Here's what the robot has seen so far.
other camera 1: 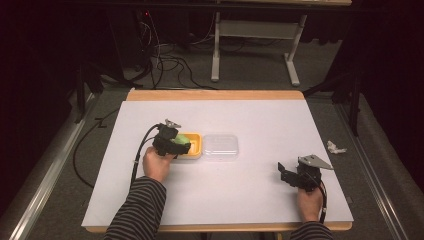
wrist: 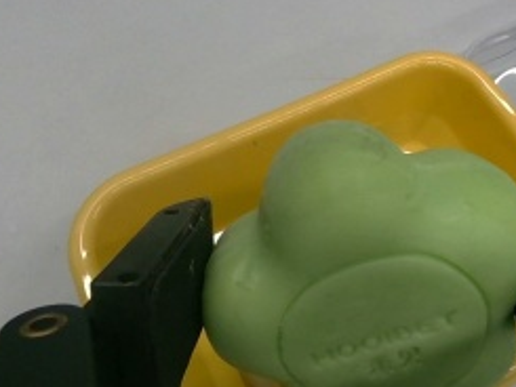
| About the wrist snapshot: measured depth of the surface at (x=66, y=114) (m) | 0.234 |
